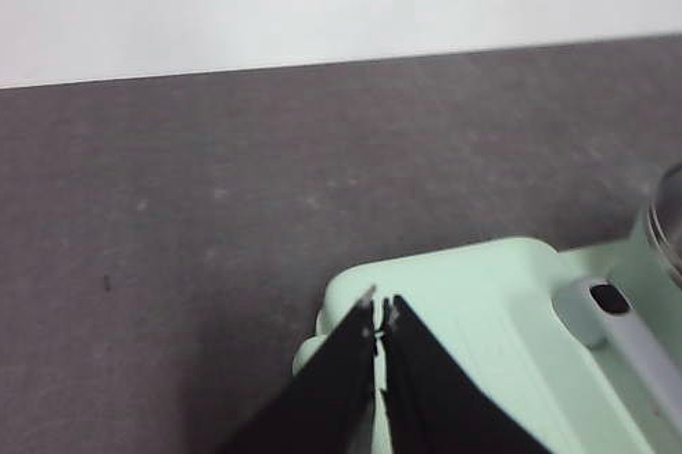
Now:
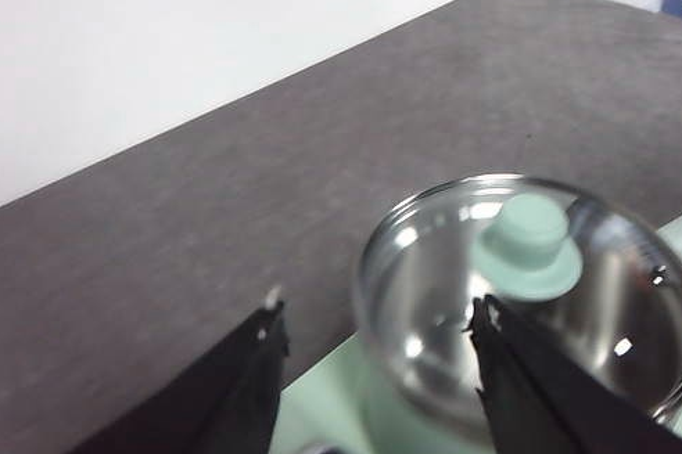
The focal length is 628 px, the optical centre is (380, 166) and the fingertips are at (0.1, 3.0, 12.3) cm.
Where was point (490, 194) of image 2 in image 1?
out of view
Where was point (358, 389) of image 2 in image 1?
[609, 267]
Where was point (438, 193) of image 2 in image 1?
out of view
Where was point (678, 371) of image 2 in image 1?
out of view
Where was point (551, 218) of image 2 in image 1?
out of view
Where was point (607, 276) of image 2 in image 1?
out of view
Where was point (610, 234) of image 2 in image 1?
out of view
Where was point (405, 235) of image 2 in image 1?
out of view
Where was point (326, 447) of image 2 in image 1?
[603, 282]
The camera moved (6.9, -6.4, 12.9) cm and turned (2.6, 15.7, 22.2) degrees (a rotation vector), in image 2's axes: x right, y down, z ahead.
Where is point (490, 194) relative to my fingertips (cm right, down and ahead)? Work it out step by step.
Match in image 1: out of view, so can't triangulate
Estimated depth ≈ 35.3 cm
Right of the camera = (x - centre x) * depth / focal length = (490 - 380) * 35.3 / 628 = 6.2 cm
Down from the camera = (y - centre y) * depth / focal length = (194 - 166) * 35.3 / 628 = 1.6 cm
Offset = (right, down, depth) - fingertips = (6.2, 1.6, 35.3) - (0.1, 3.0, 12.3) = (6.1, -1.4, 23.0) cm
If I closed now, would that point be between the fingertips? no
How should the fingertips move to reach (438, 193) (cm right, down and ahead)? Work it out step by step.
Match in image 1: out of view, so can't triangulate
Estimated depth ≈ 34.4 cm
Right of the camera = (x - centre x) * depth / focal length = (438 - 380) * 34.4 / 628 = 3.2 cm
Down from the camera = (y - centre y) * depth / focal length = (193 - 166) * 34.4 / 628 = 1.5 cm
Offset = (right, down, depth) - fingertips = (3.2, 1.5, 34.4) - (0.1, 3.0, 12.3) = (3.1, -1.5, 22.1) cm
If I closed now, would that point be between the fingertips? no
